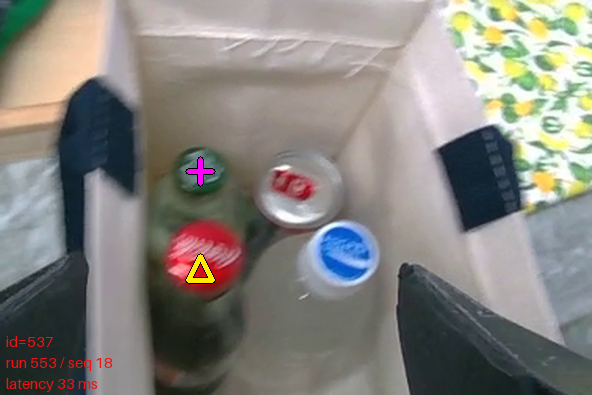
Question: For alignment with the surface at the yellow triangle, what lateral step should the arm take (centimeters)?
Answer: left by 1.7 centimetres

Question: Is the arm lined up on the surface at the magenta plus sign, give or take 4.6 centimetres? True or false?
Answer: false

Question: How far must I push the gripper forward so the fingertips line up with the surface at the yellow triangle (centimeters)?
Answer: 3.6 centimetres

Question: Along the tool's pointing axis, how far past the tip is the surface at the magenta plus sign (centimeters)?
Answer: 12.8 centimetres

